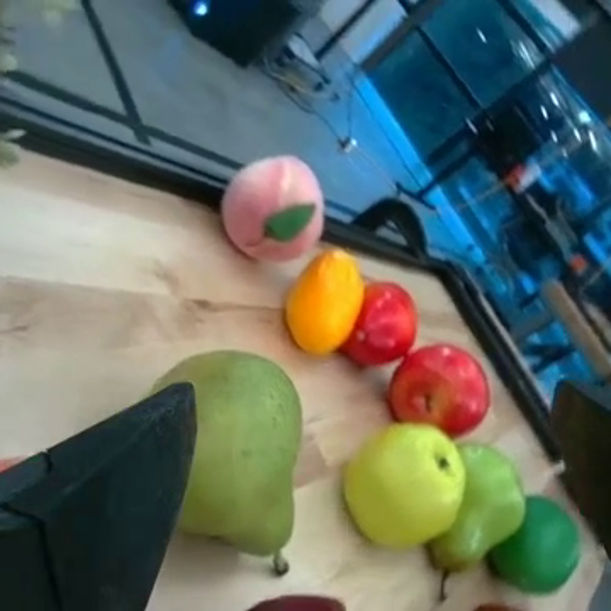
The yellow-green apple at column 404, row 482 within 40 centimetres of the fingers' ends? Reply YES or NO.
YES
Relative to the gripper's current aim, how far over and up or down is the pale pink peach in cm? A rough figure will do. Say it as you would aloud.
left five centimetres, up one centimetre
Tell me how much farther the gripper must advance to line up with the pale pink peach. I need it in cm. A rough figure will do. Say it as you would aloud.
thirty-one centimetres
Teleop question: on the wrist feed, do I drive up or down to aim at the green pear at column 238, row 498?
down
